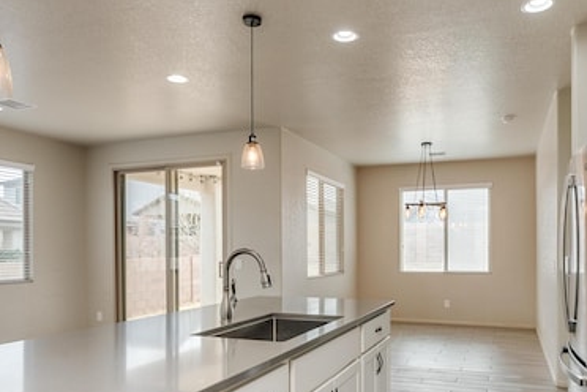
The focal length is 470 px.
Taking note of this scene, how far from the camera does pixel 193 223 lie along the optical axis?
616 centimetres

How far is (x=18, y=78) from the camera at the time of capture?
420cm

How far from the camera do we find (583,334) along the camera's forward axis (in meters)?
2.12

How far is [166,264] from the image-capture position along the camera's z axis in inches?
244

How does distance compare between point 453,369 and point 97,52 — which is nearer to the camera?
point 97,52

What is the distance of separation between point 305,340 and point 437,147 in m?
5.21

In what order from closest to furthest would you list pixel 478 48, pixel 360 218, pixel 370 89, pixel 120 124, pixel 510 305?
pixel 478 48
pixel 370 89
pixel 120 124
pixel 510 305
pixel 360 218

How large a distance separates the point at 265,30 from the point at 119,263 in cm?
444

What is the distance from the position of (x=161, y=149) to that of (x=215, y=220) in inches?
46.5

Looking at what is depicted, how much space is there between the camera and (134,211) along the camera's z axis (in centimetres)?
656

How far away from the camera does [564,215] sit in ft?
8.26

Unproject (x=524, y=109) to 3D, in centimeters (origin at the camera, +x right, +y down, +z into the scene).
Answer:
(239, -88, 469)

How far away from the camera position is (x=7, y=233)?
19.3ft

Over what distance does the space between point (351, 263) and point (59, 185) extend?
4.42 m

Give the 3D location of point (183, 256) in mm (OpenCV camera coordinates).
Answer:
(-1389, 808, 6130)

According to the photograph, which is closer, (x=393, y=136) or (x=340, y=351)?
(x=340, y=351)

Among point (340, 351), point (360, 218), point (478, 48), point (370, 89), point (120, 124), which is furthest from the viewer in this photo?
point (360, 218)

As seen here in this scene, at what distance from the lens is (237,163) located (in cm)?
585

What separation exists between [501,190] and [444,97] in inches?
140

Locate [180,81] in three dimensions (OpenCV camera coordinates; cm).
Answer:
(-93, -94, 418)

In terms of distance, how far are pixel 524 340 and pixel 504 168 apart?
2.77 meters

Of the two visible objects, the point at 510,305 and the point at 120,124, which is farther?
the point at 510,305

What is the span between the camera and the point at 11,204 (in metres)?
5.96
